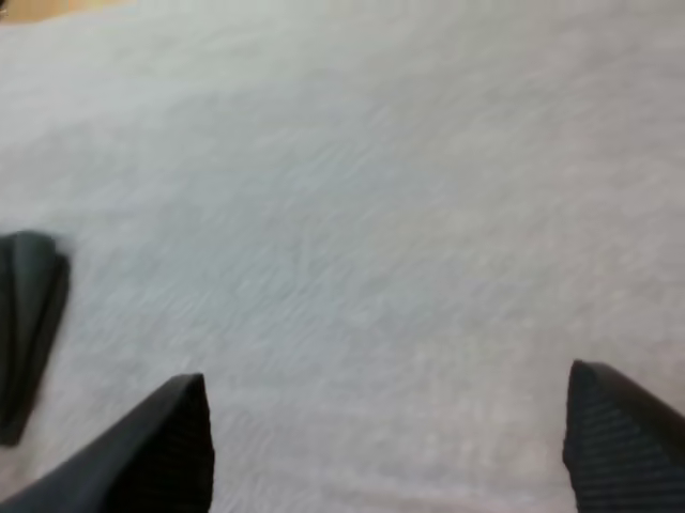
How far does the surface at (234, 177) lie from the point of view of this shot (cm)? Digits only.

54

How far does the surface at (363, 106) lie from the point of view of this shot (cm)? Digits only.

51

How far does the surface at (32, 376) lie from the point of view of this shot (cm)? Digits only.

53

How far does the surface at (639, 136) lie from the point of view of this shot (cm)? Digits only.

41

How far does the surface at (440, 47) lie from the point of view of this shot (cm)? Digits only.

50

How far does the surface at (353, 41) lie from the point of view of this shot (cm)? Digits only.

54

